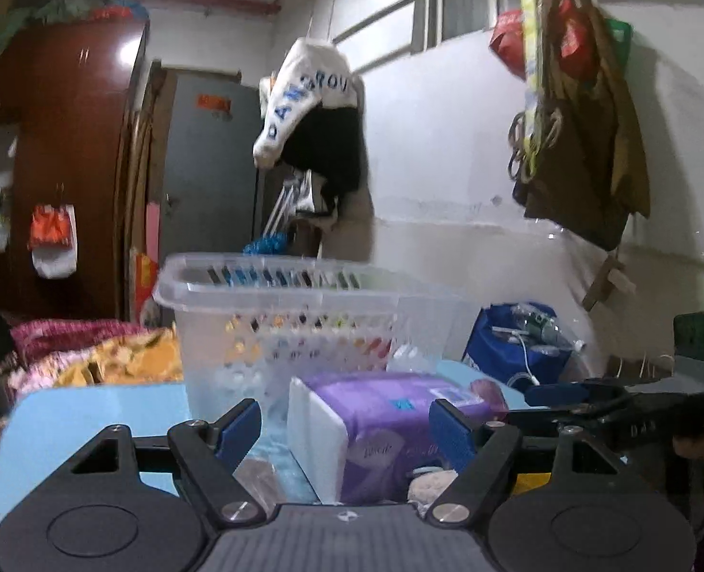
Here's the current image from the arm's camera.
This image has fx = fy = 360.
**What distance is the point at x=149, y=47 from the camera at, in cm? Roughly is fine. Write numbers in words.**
two hundred six centimetres

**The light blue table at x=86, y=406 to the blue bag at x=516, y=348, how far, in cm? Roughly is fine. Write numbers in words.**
seventy-seven centimetres

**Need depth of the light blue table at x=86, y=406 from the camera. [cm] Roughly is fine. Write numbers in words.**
twenty-five centimetres

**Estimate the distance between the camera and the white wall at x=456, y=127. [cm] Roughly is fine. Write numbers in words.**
one hundred three centimetres

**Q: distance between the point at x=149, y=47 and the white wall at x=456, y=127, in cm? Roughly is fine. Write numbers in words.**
two hundred sixty-four centimetres

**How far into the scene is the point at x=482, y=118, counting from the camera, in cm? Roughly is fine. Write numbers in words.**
ninety-four centimetres

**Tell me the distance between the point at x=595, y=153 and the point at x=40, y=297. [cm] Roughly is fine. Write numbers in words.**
two hundred sixty-five centimetres

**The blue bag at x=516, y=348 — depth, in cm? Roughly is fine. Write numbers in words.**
seventy-one centimetres

